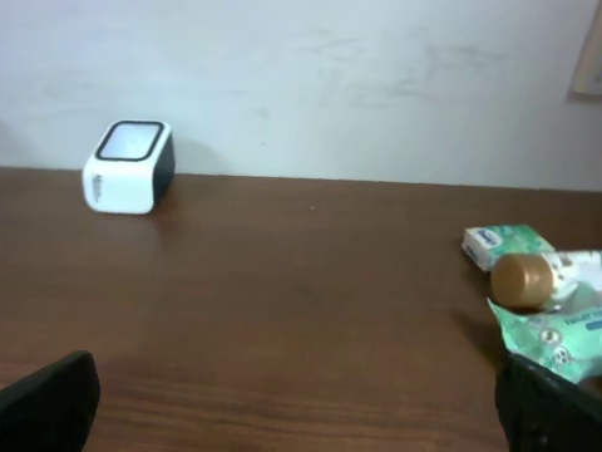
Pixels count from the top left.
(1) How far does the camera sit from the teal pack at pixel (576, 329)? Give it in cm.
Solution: 28.7 centimetres
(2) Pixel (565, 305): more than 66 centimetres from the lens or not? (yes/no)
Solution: no
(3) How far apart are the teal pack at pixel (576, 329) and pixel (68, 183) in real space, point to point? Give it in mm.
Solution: 639 millimetres
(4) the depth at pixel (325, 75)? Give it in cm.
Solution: 56.1 centimetres
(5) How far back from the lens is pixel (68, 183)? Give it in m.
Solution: 0.599 metres
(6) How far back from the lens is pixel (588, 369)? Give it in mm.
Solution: 287 millimetres
